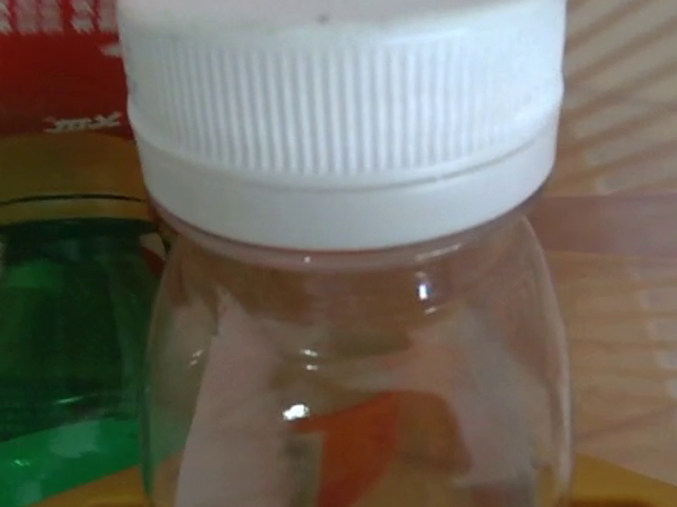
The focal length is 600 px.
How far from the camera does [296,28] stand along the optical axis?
1.55 inches

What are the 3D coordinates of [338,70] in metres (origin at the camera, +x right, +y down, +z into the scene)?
(0.000, -0.012, 0.040)

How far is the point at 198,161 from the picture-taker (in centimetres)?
4.6

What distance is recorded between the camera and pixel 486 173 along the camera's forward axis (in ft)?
0.157

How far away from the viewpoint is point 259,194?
0.150ft

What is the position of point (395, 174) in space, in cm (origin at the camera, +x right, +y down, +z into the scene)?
(0.4, -0.6, 4.5)

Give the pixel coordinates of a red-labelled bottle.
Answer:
(99, 0)

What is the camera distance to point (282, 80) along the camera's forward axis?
4.0cm

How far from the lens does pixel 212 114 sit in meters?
0.043

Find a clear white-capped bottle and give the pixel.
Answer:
(360, 386)

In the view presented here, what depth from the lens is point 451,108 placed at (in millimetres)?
44

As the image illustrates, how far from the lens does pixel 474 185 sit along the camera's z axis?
4.8cm
